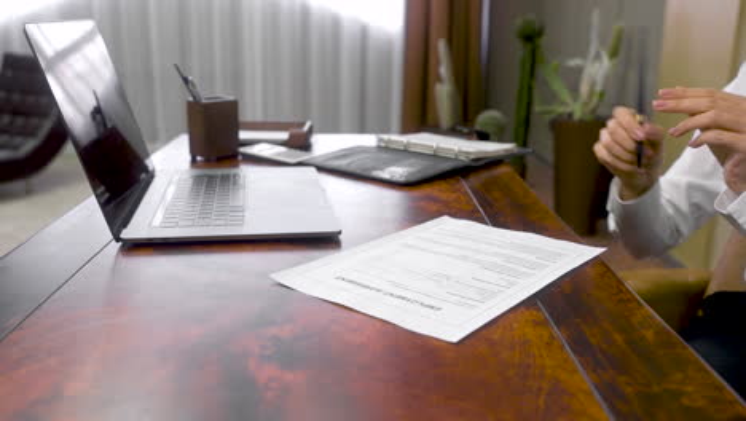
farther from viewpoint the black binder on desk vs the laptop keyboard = the black binder on desk
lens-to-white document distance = 3.2 ft
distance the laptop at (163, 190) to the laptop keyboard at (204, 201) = 0.3 ft
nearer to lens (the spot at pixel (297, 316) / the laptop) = the spot at pixel (297, 316)
